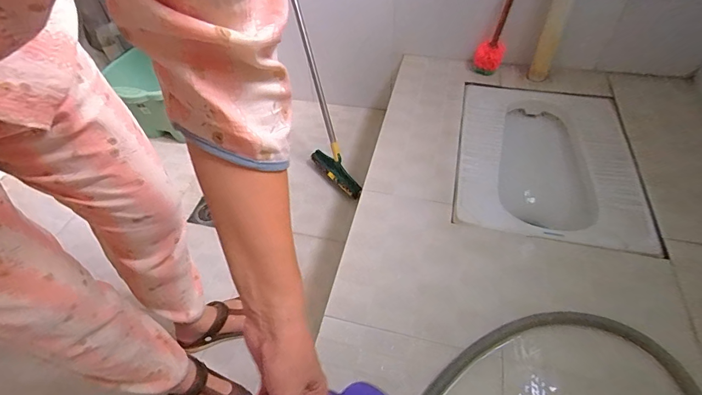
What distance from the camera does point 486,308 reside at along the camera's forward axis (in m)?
0.650

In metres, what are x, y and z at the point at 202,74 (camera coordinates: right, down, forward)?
(-0.103, -0.085, 0.255)

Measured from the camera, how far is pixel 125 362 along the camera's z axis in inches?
23.28

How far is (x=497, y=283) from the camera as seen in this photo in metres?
0.678

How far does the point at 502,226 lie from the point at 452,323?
0.830 feet

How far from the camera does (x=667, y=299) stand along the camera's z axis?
2.145 ft

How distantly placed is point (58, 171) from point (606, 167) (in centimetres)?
108.7

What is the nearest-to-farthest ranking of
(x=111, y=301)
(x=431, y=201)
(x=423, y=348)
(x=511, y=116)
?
(x=111, y=301)
(x=423, y=348)
(x=431, y=201)
(x=511, y=116)

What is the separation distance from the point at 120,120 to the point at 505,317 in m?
0.670

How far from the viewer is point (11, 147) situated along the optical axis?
1.374ft

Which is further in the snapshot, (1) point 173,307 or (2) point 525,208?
(2) point 525,208

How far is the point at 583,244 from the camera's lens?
735 mm

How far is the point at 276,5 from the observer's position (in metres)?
0.258

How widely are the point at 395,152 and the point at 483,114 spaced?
0.322m

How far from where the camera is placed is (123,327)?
0.573 meters

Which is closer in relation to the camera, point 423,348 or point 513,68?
point 423,348

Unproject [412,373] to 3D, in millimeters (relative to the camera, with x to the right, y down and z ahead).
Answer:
(99, 283, 588)

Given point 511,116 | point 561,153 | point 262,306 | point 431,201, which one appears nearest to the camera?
point 262,306

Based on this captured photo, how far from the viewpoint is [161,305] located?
703 mm

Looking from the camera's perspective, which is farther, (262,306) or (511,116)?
(511,116)

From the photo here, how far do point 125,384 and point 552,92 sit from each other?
1.286 metres

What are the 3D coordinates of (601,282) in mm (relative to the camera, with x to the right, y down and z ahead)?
(456, 155, 665)

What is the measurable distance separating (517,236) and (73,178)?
762 mm
